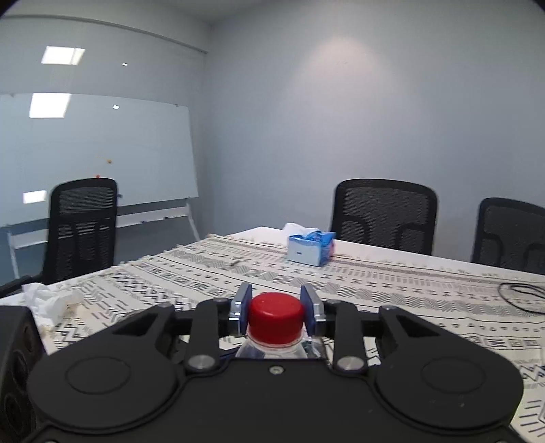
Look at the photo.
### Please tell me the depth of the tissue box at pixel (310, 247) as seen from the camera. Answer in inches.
27.6

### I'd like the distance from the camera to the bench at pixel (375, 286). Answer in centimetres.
56.9

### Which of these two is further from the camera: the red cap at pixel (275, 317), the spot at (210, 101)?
spot at (210, 101)

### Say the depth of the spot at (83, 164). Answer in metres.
1.456

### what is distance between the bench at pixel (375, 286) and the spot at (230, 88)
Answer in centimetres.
235.4

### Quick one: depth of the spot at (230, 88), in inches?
87.9

